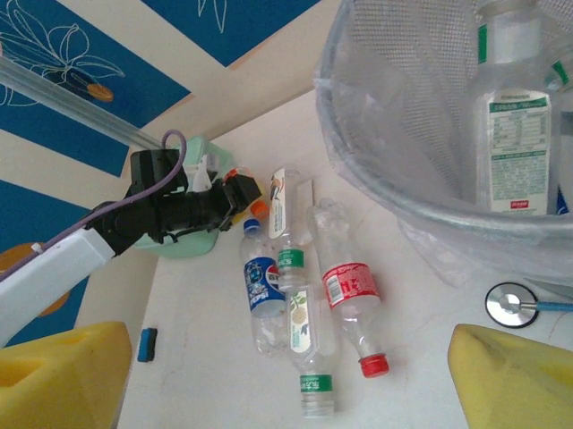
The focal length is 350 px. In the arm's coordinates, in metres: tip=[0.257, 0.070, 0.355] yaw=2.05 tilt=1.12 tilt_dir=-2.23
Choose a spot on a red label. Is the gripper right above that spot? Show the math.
Red label: pixel (349, 281)
Going straight down, the gripper lands at: (532, 384)
Offset right in the image ≈ -0.151 m
Offset up in the image ≈ 0.116 m
Image right, in the arm's axes = (cos(yaw), sin(yaw)) = (cos(2.05), sin(2.05)) = (-0.461, 0.887)
Image up, in the arm's axes = (-sin(yaw), cos(yaw)) = (-0.887, -0.461)
Move = offset right · image right + offset up · image up = -0.151 · (-0.461, 0.887) + 0.116 · (-0.887, -0.461) = (-0.033, -0.187) m
Target = tip + move = (0.257, 0.070) + (-0.033, -0.187) = (0.224, -0.117) m
Distance to move = √((-0.033)² + (-0.187)²) = 0.190 m
Lined up (within 0.02 m)? 0.190 ≥ 0.02, so no
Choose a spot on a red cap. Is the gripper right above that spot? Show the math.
Red cap: pixel (374, 365)
Going straight down, the gripper lands at: (532, 384)
Offset right in the image ≈ -0.137 m
Offset up in the image ≈ 0.020 m
Image right, in the arm's axes = (cos(yaw), sin(yaw)) = (cos(2.05), sin(2.05)) = (-0.461, 0.887)
Image up, in the arm's axes = (-sin(yaw), cos(yaw)) = (-0.887, -0.461)
Move = offset right · image right + offset up · image up = -0.137 · (-0.461, 0.887) + 0.020 · (-0.887, -0.461) = (0.045, -0.131) m
Target = tip + move = (0.257, 0.070) + (0.045, -0.131) = (0.302, -0.061) m
Distance to move = √(0.045² + (-0.131)²) = 0.139 m
Lined up (within 0.02 m)? 0.139 ≥ 0.02, so no
